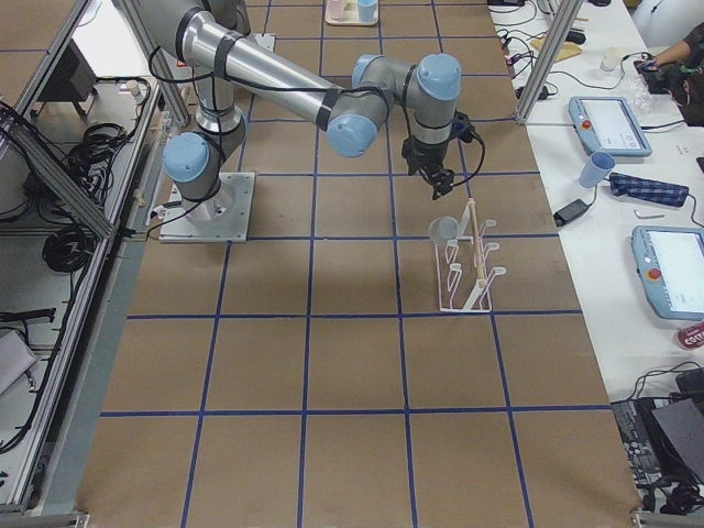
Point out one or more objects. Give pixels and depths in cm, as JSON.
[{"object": "grey plastic cup", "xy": [443, 229], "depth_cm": 101.3}, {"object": "black laptop", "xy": [677, 424], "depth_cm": 88.1}, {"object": "aluminium frame post", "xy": [561, 25], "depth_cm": 111.2}, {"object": "folded blue plaid umbrella", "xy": [638, 187], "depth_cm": 130.9}, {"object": "white wire cup rack", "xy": [464, 275], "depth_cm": 111.0}, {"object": "red round tin", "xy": [690, 338], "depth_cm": 105.0}]
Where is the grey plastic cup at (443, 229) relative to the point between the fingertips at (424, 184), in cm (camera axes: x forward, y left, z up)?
4.1, -5.7, -10.5
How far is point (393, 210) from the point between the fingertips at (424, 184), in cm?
25.9
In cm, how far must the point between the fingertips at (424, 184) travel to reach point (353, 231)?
29.1
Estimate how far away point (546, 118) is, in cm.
151.4
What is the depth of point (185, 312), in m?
1.065
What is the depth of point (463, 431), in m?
0.920
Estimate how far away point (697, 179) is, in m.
1.372
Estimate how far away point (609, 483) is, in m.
0.865
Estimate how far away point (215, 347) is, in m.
1.025
